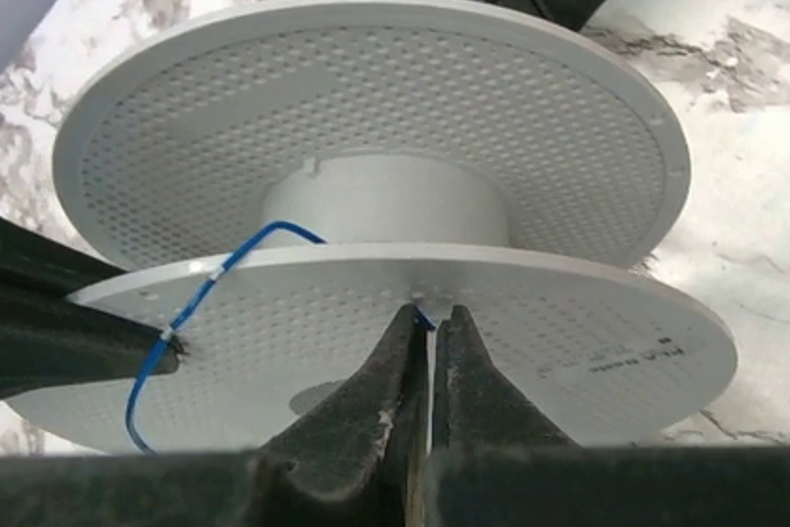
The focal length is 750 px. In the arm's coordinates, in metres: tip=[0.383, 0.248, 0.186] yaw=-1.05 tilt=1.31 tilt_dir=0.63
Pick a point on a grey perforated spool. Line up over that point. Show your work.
Grey perforated spool: at (175, 145)
Where the gripper would land: (444, 322)
Gap right in the picture ≈ -0.070 m
Gap up in the picture ≈ 0.053 m
Picture right, in the arm's axes = (cos(yaw), sin(yaw)) = (cos(-1.05), sin(-1.05)) = (0.498, -0.867)
Picture up, in the arm's axes = (-sin(yaw), cos(yaw)) = (0.867, 0.498)
Move = gap right × picture right + gap up × picture up = -0.070 × (0.498, -0.867) + 0.053 × (0.867, 0.498) = (0.011, 0.087) m
Target = tip + move = (0.383, 0.248) + (0.011, 0.087) = (0.394, 0.335) m
Distance to move = √(0.011² + 0.087²) = 0.088 m
Lined up already (within 0.02 m)? 0.088 ≥ 0.02, so no
